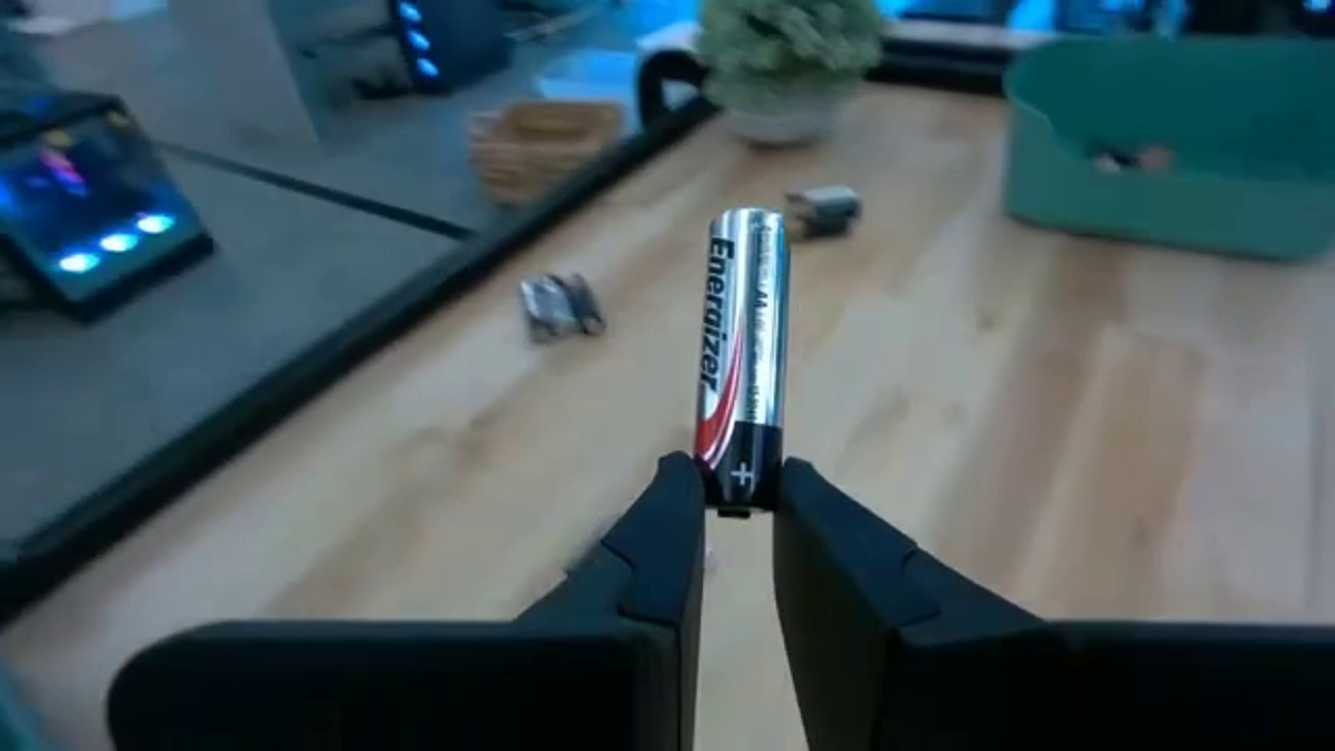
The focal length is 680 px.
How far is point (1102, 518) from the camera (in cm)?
27.7
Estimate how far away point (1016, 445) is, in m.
0.310
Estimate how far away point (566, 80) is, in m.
2.534
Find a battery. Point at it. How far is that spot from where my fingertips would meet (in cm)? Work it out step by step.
Where the fingertips would meet: at (737, 500), depth ≈ 11.0 cm
Battery: at (743, 349), depth ≈ 10.5 cm
Forward = object depth - fingertip depth = 10.5 - 11.0 = -0.5 cm
Right of the fingertips ≈ 0.1 cm
Down from the fingertips ≈ -2.4 cm
Total distance = √(forward² + right² + down²) = √((-0.5)² + 0.1² + (-2.4)²) = 2.5 cm
